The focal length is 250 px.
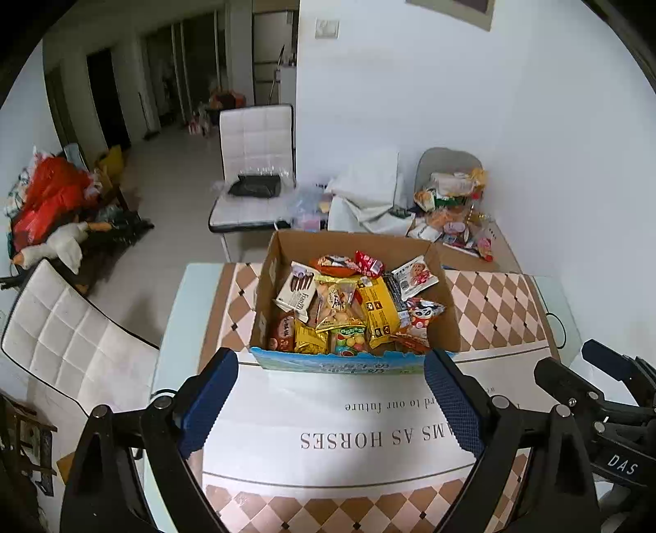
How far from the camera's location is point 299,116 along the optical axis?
0.89 metres

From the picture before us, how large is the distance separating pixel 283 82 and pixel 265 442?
2.40m

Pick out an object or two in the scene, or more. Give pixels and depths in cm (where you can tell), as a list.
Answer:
- white printed band (336, 427)
- open cardboard box (447, 312): 40.4 cm

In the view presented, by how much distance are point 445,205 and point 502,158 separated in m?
0.39

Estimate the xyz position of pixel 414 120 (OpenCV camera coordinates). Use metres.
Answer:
(0.362, -0.675, 0.877)

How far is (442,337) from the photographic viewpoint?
406mm

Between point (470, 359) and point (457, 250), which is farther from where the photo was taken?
point (457, 250)

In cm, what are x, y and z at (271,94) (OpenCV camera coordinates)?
(-78.3, -246.5, 264.7)

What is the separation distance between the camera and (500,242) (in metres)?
0.94

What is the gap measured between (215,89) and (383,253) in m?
3.91

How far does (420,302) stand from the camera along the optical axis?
43.8 cm

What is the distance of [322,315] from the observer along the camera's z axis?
435 mm

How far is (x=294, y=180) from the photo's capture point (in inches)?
47.92

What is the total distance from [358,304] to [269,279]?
177 millimetres

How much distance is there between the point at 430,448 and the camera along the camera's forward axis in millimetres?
337

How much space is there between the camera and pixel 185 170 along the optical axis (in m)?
2.07

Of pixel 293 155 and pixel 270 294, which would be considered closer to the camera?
pixel 270 294

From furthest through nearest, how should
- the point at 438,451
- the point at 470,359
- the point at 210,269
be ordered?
the point at 210,269 > the point at 470,359 > the point at 438,451
